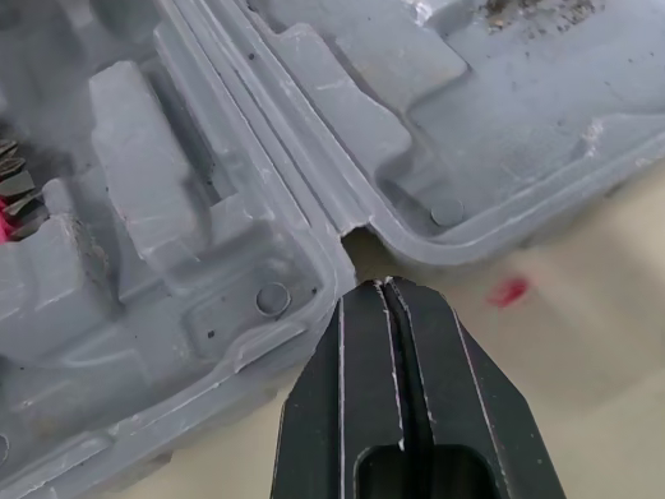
Prompt: For this image, determine the depth of the point at [443, 230].
Response: 0.109 m.

Prompt: Range to the point at [139, 68]?
Response: 0.142 m.

Prompt: So how far is the point at [139, 68] from the point at [458, 155]?
Response: 0.092 m.

Prompt: Let me know the depth of the point at [458, 155].
Response: 0.119 m.

Prompt: Estimate how far from the lens the point at [568, 262] is.
Response: 0.114 m.

Prompt: Is distance camera to the point at [654, 55] smaller than 0.05 m?
Response: No.

Prompt: The point at [24, 442] closer than 0.06 m to the lens?
Response: No.

